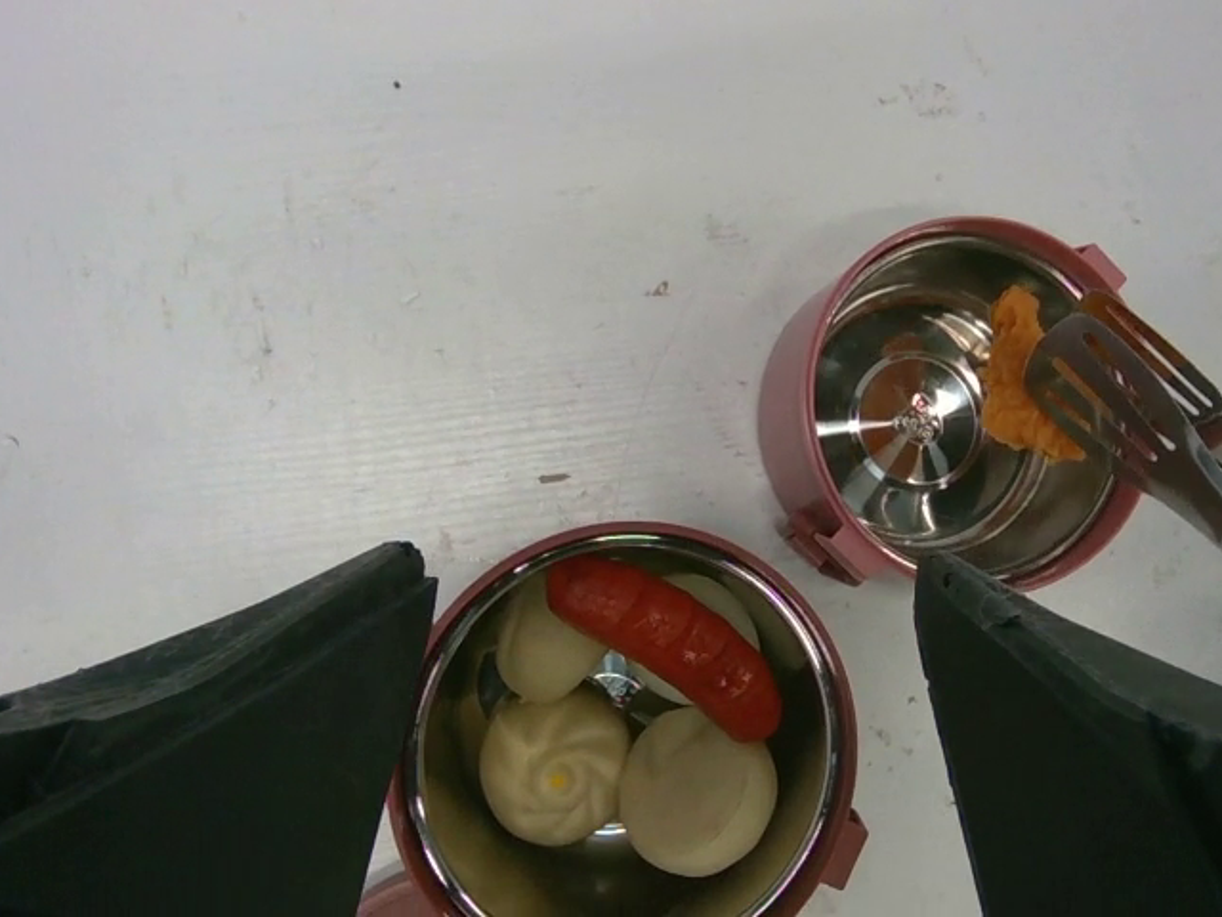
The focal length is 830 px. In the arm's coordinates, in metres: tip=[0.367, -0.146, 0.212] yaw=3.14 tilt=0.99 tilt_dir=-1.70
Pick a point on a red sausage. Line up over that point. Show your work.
Red sausage: at (619, 602)
Spot straight below the gripper: (612, 553)
Error right in the image ≈ 0.002 m
Error up in the image ≈ -0.016 m
Image right, in the arm's axes = (cos(yaw), sin(yaw)) = (cos(3.14), sin(3.14)) = (-1.000, 0.002)
Image up, in the arm's axes = (-sin(yaw), cos(yaw)) = (-0.002, -1.000)
Move = error right * image right + error up * image up = 0.002 * (-1.000, 0.002) + (-0.016) * (-0.002, -1.000) = (-0.002, 0.016) m
Target = tip + move = (0.367, -0.146) + (-0.002, 0.016) = (0.365, -0.130) m
Length of the move = sqrt((-0.002)^2 + 0.016^2) = 0.016 m
Lined up before moving (within 0.02 m)? 0.016 < 0.02, so yes
